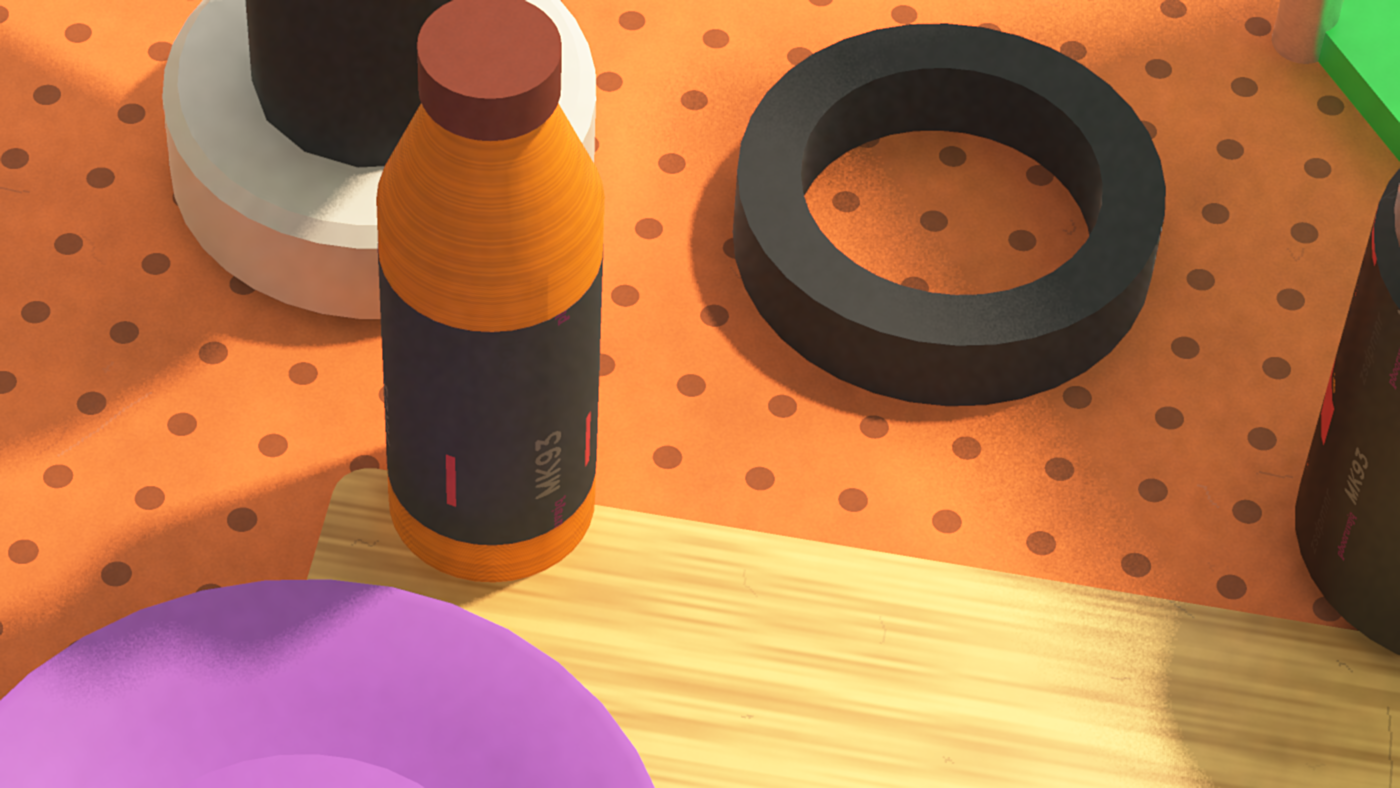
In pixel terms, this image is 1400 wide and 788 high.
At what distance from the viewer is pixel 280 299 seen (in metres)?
0.923

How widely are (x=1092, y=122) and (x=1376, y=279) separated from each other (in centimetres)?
15.2

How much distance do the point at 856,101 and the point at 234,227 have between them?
0.164 m

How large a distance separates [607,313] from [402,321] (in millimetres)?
124

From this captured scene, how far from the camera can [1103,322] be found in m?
0.913

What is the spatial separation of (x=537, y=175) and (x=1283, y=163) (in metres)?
0.267

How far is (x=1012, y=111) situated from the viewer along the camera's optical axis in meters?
0.961

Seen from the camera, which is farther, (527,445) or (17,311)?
(17,311)

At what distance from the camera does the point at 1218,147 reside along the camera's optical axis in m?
0.974

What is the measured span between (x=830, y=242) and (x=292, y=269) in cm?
13.3

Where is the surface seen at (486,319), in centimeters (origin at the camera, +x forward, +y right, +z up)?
(80.0, -4.6, 1.6)

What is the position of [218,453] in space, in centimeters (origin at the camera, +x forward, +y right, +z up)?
(89.8, -11.7, -1.4)

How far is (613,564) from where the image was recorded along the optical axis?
882mm

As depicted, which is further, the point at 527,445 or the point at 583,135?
the point at 583,135

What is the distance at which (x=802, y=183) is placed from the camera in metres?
0.948

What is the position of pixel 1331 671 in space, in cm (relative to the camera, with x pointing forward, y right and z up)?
(87.1, 14.8, -6.5)

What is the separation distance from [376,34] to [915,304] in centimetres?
14.7

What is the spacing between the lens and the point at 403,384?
0.832m

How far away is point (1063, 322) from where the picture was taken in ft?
2.964

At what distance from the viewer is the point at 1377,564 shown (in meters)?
0.851
